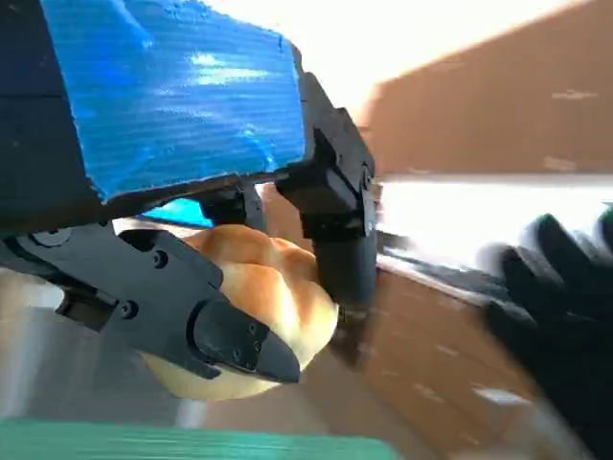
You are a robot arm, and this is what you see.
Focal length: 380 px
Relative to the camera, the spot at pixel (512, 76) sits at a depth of 7.0 ft.
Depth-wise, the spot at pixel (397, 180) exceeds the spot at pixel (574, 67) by 3.3 ft.
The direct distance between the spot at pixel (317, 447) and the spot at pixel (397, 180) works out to 8.3 ft.
